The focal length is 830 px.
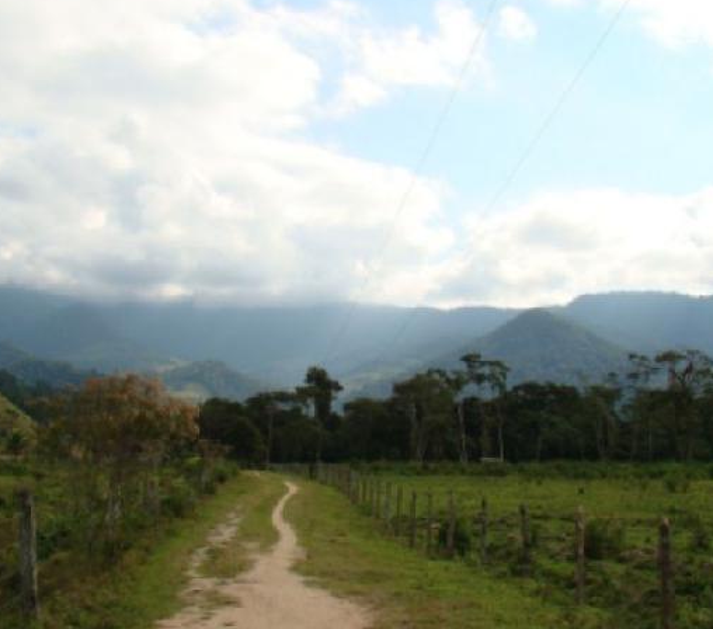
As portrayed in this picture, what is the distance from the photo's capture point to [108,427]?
20.0 metres

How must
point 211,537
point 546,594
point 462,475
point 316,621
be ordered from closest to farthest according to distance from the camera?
point 316,621 → point 546,594 → point 211,537 → point 462,475

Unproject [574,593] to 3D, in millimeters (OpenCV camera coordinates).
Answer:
(4049, 5174, 15404)

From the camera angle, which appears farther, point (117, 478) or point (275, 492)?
point (275, 492)

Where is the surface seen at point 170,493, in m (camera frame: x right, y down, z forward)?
(-7.17, 6.91, 31.96)

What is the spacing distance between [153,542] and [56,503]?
15.2 meters

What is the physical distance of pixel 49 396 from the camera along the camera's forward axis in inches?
829

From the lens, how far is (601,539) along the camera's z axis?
20.9m

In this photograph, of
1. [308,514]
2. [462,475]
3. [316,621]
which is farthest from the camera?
[462,475]

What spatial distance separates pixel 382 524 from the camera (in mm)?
29506

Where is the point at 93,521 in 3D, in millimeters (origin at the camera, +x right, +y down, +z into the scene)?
(-6245, 4917, 19675)

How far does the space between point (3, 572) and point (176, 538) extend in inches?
255

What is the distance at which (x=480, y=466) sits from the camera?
78.0 metres

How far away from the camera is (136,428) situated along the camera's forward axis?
20853mm

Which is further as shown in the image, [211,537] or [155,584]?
[211,537]

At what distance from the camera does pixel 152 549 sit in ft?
65.9

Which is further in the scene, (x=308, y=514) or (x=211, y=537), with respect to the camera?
(x=308, y=514)

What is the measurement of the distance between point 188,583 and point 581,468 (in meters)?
58.8

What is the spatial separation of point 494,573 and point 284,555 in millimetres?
5328

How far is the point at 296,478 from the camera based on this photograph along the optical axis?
7569 centimetres

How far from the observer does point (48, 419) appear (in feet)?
70.2

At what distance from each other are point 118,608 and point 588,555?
12.1 metres

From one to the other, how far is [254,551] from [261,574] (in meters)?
3.96
